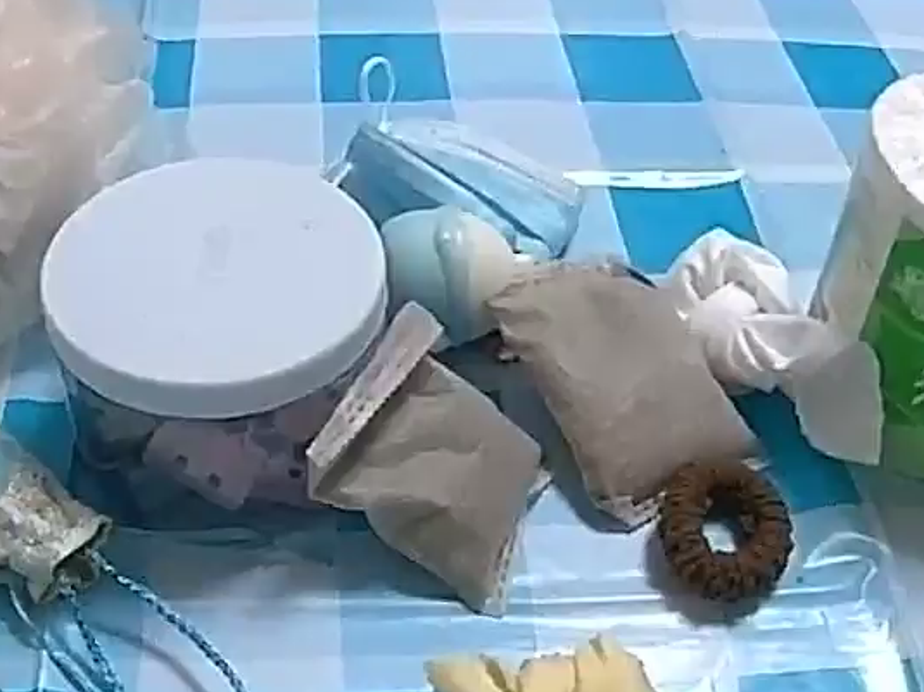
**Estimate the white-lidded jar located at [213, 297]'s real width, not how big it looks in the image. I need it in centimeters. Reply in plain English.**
Around 9.3 cm, I'd say.

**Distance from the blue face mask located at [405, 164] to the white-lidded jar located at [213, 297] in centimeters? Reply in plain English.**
Best guess: 12.5 cm.

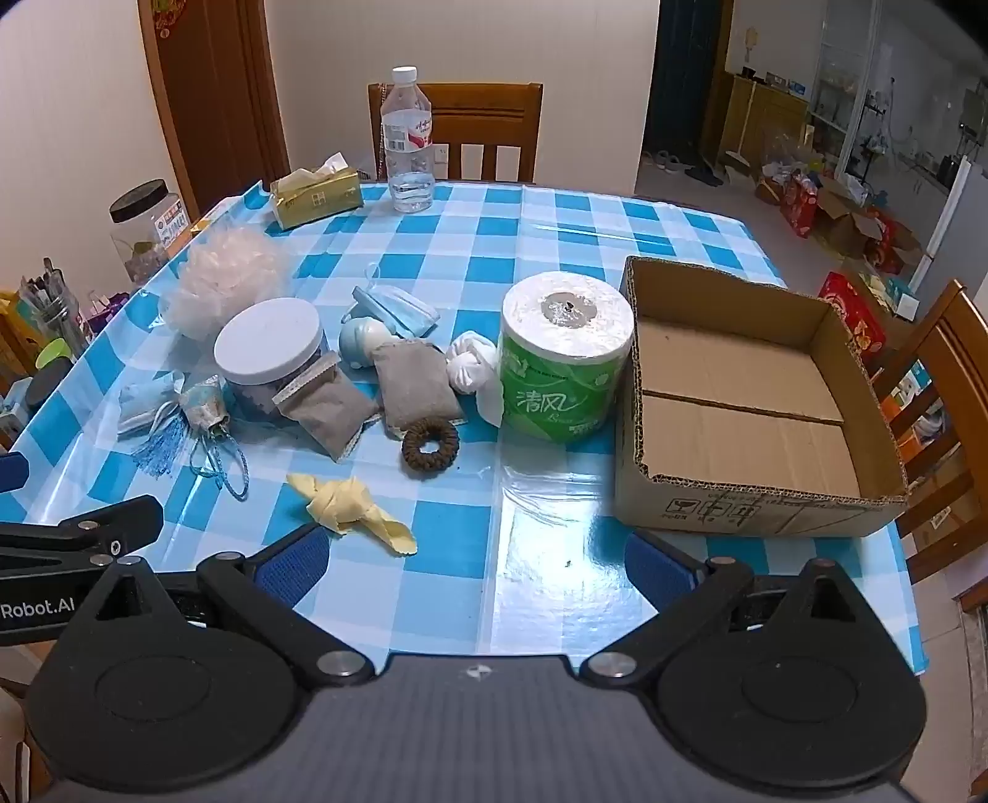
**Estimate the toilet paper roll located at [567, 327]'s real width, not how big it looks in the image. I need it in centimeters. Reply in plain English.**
Around 8.5 cm, I'd say.

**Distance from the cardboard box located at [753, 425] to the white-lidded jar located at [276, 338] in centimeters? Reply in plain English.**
Best guess: 41.3 cm.

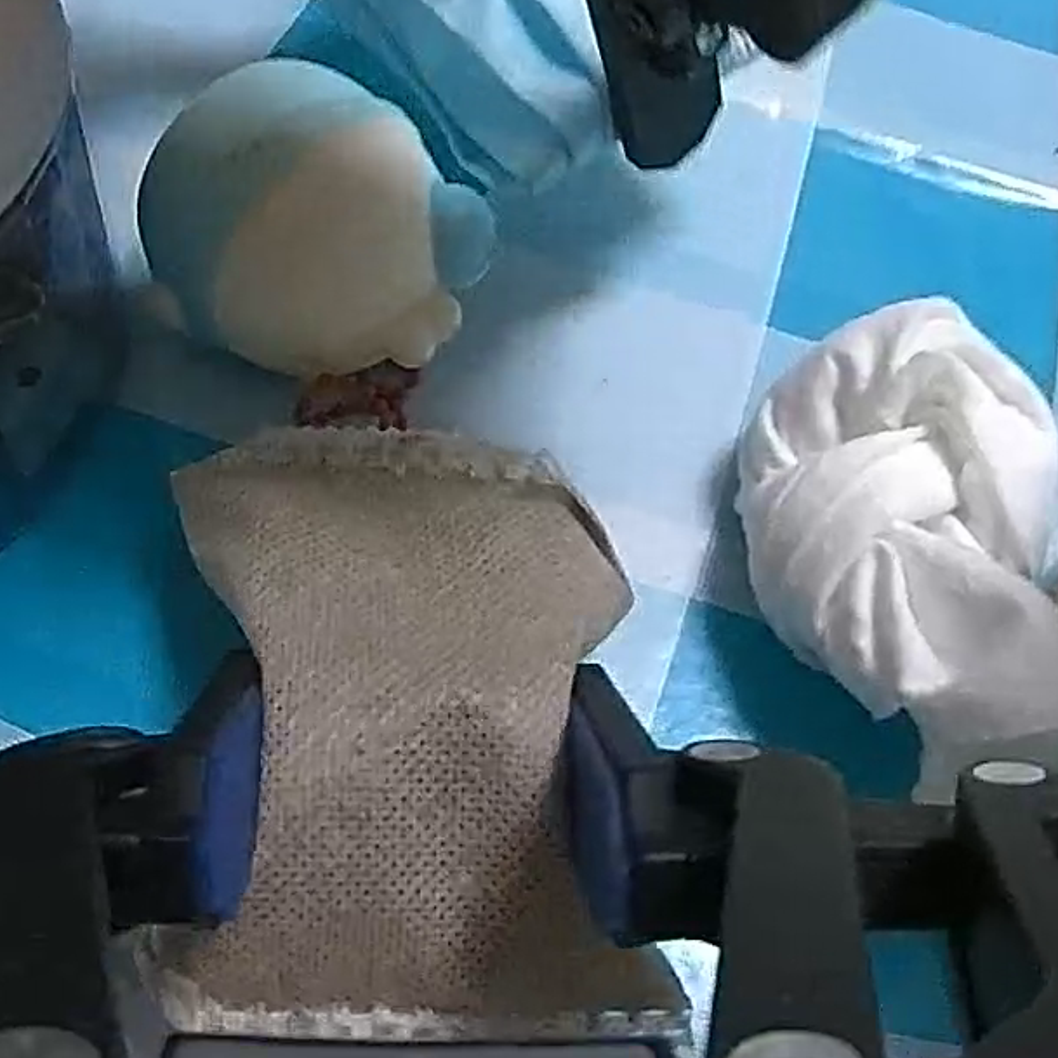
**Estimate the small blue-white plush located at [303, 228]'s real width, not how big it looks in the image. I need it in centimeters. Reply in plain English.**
Around 5.1 cm, I'd say.

